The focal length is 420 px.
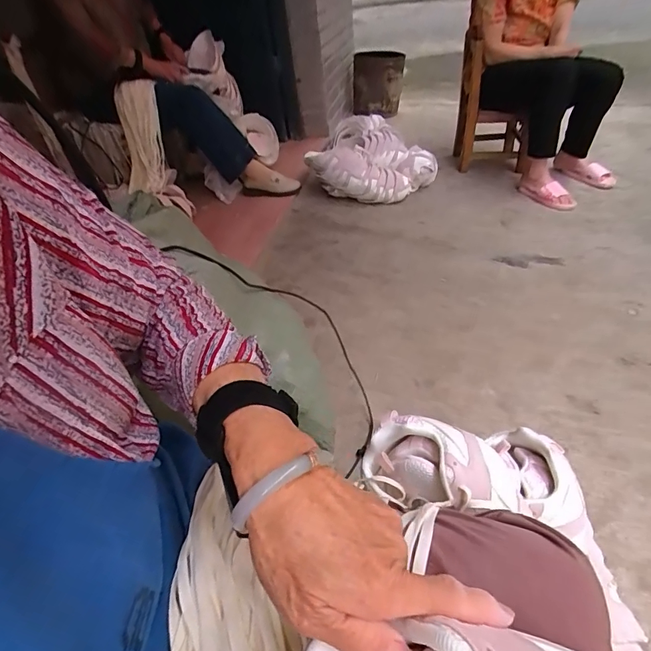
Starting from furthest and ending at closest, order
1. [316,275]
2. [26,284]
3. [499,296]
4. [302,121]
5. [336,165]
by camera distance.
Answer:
[302,121] > [336,165] > [316,275] > [499,296] > [26,284]

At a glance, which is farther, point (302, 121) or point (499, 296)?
point (302, 121)

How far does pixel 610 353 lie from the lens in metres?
1.033

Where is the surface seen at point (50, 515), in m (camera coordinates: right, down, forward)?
(-0.129, 0.089, 0.199)

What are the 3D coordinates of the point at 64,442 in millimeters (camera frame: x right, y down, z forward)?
(-135, 60, 218)

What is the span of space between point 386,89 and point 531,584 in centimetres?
273.1

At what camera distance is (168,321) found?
299 mm

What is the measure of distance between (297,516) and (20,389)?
0.477 ft

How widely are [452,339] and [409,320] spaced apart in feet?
0.427

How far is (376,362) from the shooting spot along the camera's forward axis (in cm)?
106.2

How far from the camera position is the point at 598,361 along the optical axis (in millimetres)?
1019

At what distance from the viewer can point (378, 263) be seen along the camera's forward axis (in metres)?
1.342

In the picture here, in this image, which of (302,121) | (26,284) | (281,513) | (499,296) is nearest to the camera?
(26,284)

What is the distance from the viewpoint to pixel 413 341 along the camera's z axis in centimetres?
107.2

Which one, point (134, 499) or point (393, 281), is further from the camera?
point (393, 281)

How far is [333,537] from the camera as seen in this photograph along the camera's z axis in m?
0.215

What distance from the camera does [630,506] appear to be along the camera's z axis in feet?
2.497

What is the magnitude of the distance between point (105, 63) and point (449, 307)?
1.434m

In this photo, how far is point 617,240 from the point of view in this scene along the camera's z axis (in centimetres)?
138.3

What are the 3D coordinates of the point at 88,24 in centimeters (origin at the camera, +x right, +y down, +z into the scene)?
(-80.4, -102.3, 143.9)

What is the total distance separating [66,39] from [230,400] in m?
1.695

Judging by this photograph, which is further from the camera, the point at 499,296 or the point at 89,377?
the point at 499,296

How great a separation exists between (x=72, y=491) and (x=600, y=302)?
1306mm
